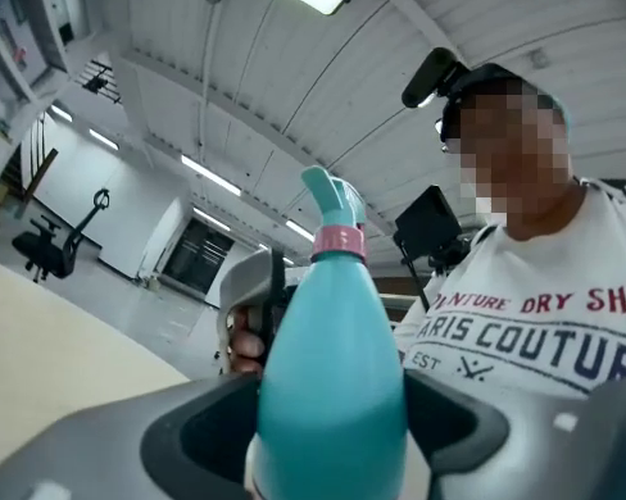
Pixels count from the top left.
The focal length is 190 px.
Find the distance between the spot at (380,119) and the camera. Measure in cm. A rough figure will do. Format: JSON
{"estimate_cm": 168}

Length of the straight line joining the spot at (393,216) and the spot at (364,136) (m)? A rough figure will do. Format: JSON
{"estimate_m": 1.34}

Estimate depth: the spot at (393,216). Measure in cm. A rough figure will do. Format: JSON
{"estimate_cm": 285}

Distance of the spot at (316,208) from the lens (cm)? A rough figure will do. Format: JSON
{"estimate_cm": 361}

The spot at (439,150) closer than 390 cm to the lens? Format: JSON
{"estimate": true}

